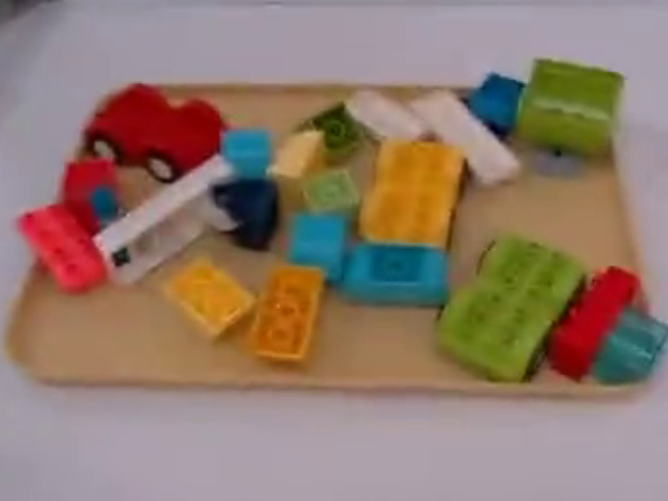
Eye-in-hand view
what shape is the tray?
it's a rectangle with rounded corners.

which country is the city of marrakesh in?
marrakesh is in morocco.

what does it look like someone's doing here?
it looks like toy building bricks are being sorted or picked up from a tray.

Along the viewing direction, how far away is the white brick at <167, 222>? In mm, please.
484 millimetres

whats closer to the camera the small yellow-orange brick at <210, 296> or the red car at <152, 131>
the small yellow-orange brick

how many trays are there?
just one

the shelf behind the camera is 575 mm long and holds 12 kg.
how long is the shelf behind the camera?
575 mm

